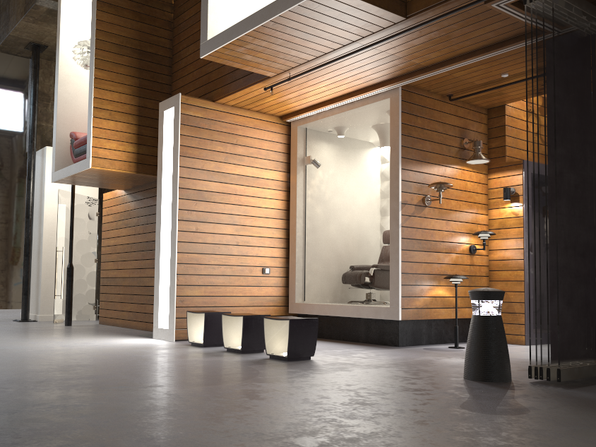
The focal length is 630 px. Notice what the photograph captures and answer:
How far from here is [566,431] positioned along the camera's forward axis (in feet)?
9.95

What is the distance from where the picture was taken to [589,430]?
3075mm

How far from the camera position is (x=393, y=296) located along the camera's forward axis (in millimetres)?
7162

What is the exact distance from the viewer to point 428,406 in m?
3.63

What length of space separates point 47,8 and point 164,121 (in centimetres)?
363

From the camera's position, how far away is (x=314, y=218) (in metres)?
8.86

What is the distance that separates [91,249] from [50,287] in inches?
39.2

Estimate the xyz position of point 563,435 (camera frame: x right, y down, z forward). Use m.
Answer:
(1.25, 1.00, 2.96)

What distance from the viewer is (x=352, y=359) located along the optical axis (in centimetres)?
598

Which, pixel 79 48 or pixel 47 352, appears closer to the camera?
pixel 47 352

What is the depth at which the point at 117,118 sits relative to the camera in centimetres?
853

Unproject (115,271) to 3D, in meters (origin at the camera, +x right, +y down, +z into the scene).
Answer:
(-3.02, 0.79, 10.23)

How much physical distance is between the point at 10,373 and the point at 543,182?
4.28 meters

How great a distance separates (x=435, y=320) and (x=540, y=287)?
3130mm

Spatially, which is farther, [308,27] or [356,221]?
[356,221]

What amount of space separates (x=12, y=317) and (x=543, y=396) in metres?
11.1

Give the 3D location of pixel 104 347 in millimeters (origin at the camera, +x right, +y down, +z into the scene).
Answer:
(-2095, 1343, 6659)

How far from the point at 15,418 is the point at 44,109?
405 inches

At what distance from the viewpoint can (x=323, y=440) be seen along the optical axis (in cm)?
277

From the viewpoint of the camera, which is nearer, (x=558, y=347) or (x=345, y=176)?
(x=558, y=347)

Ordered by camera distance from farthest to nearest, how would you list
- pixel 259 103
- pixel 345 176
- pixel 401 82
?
pixel 345 176 > pixel 259 103 > pixel 401 82

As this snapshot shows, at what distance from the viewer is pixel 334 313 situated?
790 cm

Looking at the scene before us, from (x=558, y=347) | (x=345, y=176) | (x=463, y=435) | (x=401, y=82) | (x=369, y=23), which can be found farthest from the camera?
(x=345, y=176)
